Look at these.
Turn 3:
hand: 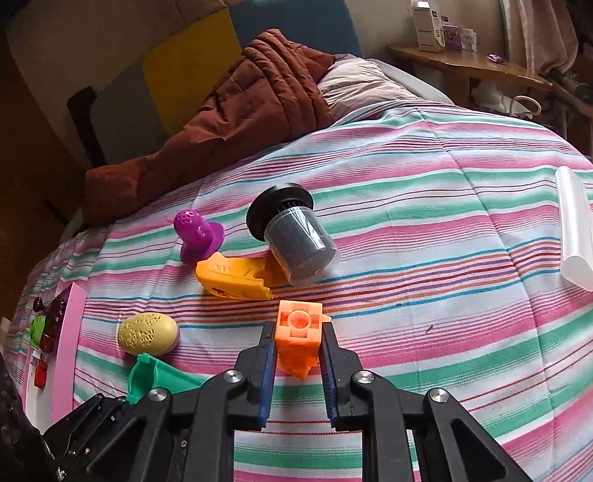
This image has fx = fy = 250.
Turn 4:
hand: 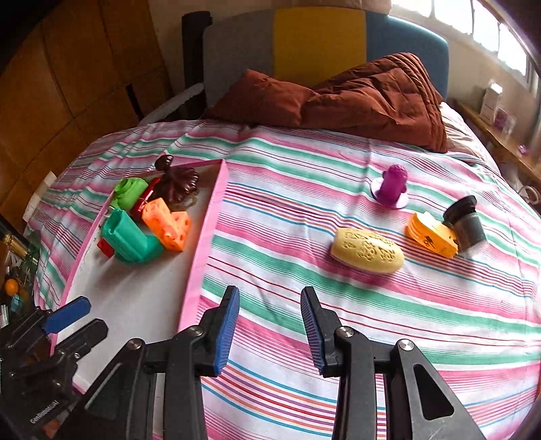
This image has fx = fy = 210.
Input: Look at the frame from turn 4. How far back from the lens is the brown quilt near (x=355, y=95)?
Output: The depth of the brown quilt near (x=355, y=95) is 28.1 cm.
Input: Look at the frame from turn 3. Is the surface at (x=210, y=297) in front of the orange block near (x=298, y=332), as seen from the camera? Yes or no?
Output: No
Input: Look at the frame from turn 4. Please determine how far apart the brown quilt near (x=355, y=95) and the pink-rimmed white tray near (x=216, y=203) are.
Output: Measured point to point, the brown quilt near (x=355, y=95) and the pink-rimmed white tray near (x=216, y=203) are 30.4 cm apart.
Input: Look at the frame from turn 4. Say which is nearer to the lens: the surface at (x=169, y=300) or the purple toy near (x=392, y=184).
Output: Between the purple toy near (x=392, y=184) and the surface at (x=169, y=300), the nearer to the camera turns out to be the surface at (x=169, y=300).
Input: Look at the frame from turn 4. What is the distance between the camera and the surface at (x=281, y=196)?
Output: The surface at (x=281, y=196) is at a depth of 24.0 cm.
